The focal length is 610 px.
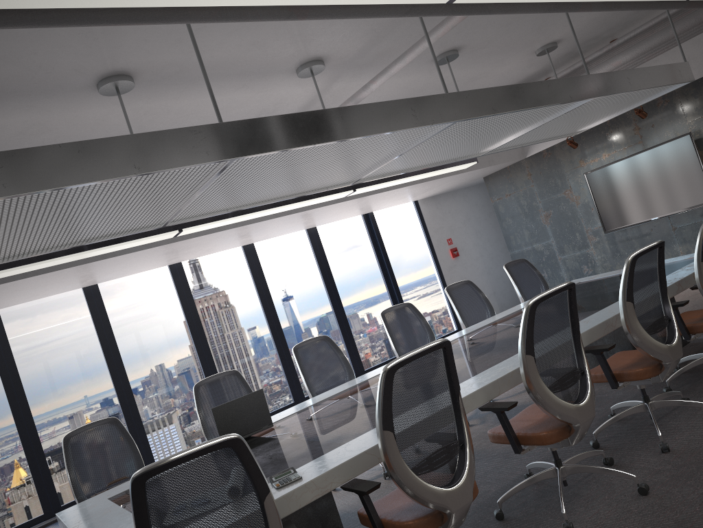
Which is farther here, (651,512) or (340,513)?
(340,513)

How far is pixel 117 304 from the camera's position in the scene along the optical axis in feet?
26.2

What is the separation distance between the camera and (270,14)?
2.81m

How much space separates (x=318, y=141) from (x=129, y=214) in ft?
3.94

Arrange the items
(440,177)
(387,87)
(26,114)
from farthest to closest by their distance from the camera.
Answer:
(440,177) → (387,87) → (26,114)

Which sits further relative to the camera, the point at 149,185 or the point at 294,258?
the point at 294,258

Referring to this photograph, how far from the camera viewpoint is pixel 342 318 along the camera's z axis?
9.73m

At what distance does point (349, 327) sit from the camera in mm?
9759

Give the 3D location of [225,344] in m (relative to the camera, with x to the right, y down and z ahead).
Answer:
(-1.79, 1.14, 8.64)

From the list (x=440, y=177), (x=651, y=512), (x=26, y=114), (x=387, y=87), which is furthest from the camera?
(x=440, y=177)

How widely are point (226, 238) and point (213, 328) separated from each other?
5.38 ft

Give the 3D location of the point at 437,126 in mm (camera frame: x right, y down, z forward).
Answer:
(573, -911, 4050)

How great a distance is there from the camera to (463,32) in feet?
18.2

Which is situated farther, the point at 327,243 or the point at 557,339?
the point at 327,243

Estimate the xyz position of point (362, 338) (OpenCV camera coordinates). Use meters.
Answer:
(0.18, 1.21, 9.87)

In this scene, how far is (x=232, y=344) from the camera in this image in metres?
8.69

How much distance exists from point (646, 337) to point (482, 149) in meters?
2.67

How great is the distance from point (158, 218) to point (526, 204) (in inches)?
296

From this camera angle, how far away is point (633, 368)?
3741mm

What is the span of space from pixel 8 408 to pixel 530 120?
21.4 ft

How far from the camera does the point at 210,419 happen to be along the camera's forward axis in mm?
4776

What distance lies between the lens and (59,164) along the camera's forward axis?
2612 millimetres

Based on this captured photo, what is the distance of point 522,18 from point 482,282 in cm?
636
